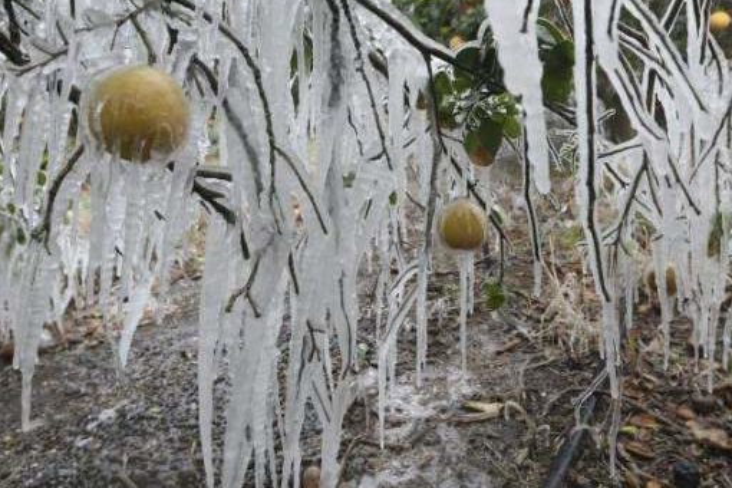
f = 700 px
[request] In terms of distance to the camera, which is greater: the spot at pixel (339, 61) or the ripe orange on branch at (138, 114)?
[reply] The spot at pixel (339, 61).
[request] Estimate depth: the spot at pixel (251, 368). Answer in centimetres.
[reply] Roughly 61.9 centimetres.
[request] What's the distance from my viewpoint to the spot at pixel (329, 124) (centimetres)?
[reply] 63.0 centimetres.
[request] What's the distance between the ripe orange on branch at (138, 114) and the spot at pixel (487, 104) (centimetres)?
[reply] Estimated: 35.4 centimetres.
[request] Find the real distance, not the image one, between the spot at pixel (329, 124) and the spot at pixel (339, 61). Answer in centimetres.
[reply] I'd say 5.8 centimetres.
[request] Quick one: depth of the spot at pixel (487, 104) (centimetres)?
[reply] I'd say 72.8 centimetres.
